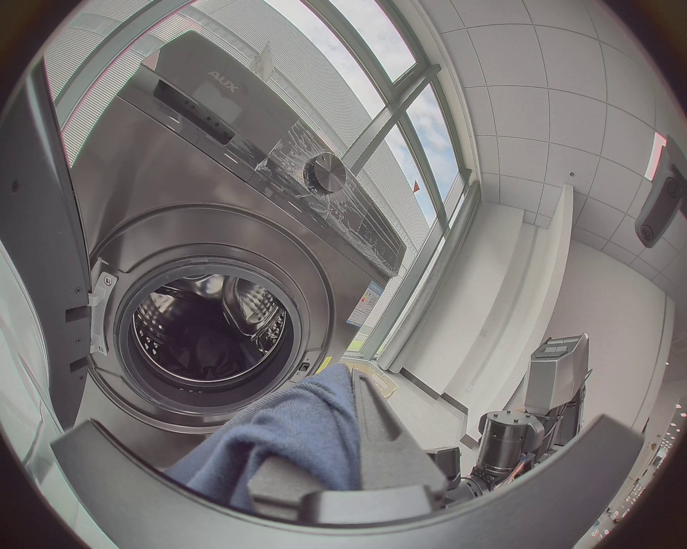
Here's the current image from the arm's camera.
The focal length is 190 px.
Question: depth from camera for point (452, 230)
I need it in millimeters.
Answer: 2251 millimeters from the camera.

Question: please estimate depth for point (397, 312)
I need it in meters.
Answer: The camera is 2.05 meters from point (397, 312).

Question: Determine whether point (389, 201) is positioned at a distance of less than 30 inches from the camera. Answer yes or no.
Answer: no

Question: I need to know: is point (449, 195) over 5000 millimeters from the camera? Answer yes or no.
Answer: no

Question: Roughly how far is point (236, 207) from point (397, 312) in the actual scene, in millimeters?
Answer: Close to 2063 millimeters.

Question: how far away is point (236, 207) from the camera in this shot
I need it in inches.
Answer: Roughly 8 inches.

